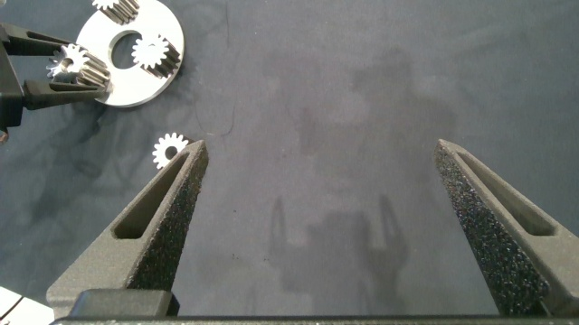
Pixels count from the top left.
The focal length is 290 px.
From the lens, the clamped larger gear located at (72,65) is about 31.4 cm away.
Looking through the camera, the plate located at (137,91) is about 33.7 cm away.
The estimated depth of the loose smaller gear located at (168,149) from the camera is 30.3 cm.
